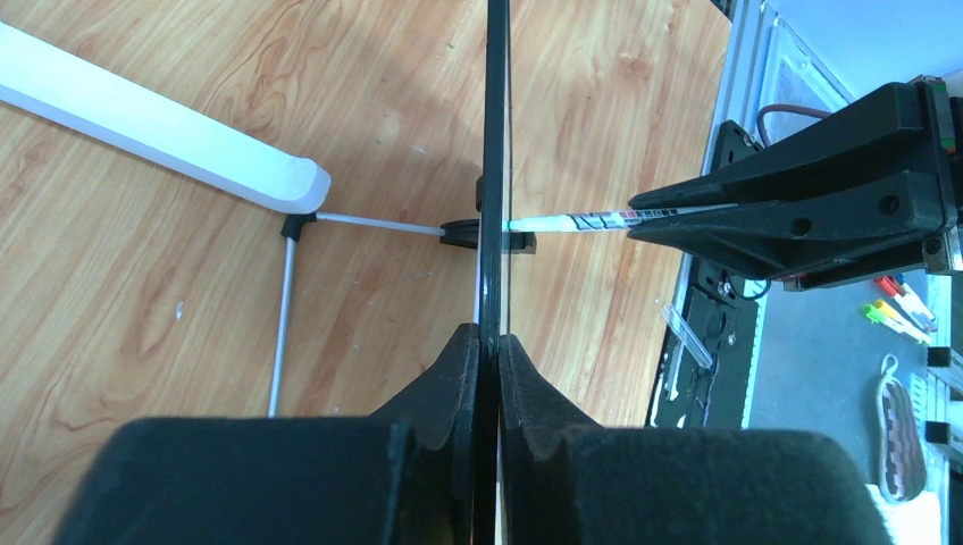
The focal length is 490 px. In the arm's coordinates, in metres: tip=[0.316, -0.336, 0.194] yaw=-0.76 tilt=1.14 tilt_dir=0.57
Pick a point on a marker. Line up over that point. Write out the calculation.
Marker: at (613, 220)
Where the gripper would land: (356, 357)
Offset right in the picture ≈ 0.106 m
Offset up in the picture ≈ 0.073 m
Picture right, in the arm's axes = (cos(yaw), sin(yaw)) = (cos(-0.76), sin(-0.76)) = (0.725, -0.689)
Picture up, in the arm's axes = (-sin(yaw), cos(yaw)) = (0.689, 0.725)
Move = offset right * picture right + offset up * picture up = 0.106 * (0.725, -0.689) + 0.073 * (0.689, 0.725) = (0.127, -0.020) m
Goal = tip + move = (0.316, -0.336) + (0.127, -0.020) = (0.443, -0.356) m
Length of the move = sqrt(0.127^2 + (-0.020)^2) = 0.129 m
Lined up to begin with (within 0.02 m)? 0.129 >= 0.02, so no
